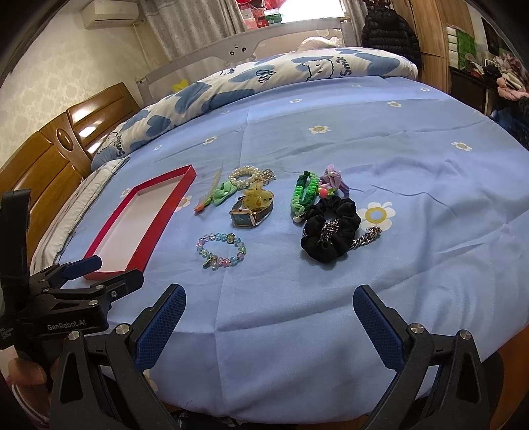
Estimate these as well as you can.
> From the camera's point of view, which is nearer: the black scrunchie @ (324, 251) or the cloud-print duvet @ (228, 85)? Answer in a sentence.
Of the black scrunchie @ (324, 251) and the cloud-print duvet @ (228, 85), the one in front from the camera's view is the black scrunchie.
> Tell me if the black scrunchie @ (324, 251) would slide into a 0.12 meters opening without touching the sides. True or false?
True
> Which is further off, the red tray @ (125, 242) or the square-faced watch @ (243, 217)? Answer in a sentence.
Of the red tray @ (125, 242) and the square-faced watch @ (243, 217), the more remote from the camera is the red tray.
